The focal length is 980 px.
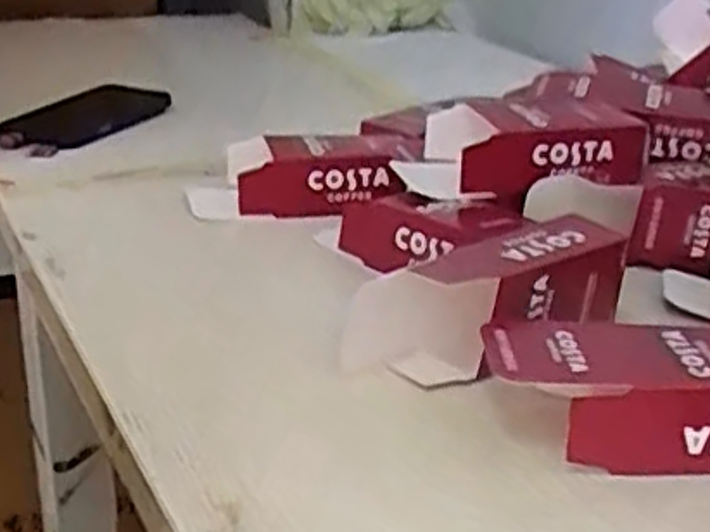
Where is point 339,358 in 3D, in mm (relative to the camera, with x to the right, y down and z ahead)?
(-8, 45, 472)

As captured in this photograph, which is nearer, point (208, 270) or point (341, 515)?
point (341, 515)

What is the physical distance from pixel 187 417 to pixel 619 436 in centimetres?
18.7

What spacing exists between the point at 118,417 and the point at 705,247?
384 millimetres

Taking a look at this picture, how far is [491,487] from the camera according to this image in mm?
404

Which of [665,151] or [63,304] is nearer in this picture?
[63,304]

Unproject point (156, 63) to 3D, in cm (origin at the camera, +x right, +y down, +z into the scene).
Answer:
(-26.0, -26.5, 128.0)

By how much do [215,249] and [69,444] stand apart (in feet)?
0.68

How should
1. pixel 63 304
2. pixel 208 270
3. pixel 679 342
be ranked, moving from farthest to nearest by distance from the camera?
1. pixel 208 270
2. pixel 63 304
3. pixel 679 342

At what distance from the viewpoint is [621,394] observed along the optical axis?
1.326ft

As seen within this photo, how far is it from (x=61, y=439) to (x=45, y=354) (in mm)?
68

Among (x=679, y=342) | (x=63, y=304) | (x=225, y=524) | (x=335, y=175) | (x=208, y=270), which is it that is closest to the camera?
(x=225, y=524)

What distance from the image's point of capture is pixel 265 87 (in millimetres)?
1283

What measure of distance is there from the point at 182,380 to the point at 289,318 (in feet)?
0.27

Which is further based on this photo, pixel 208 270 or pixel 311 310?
pixel 208 270

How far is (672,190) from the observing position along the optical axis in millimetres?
625

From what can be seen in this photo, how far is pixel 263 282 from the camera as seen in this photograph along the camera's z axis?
0.58 metres

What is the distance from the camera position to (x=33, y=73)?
51.90 inches

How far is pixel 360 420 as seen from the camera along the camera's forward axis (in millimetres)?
439

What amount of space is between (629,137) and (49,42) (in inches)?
35.97

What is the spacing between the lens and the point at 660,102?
695mm

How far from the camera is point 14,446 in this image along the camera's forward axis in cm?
88.8

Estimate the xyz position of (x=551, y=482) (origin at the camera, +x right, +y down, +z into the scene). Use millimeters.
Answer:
(82, 90, 408)
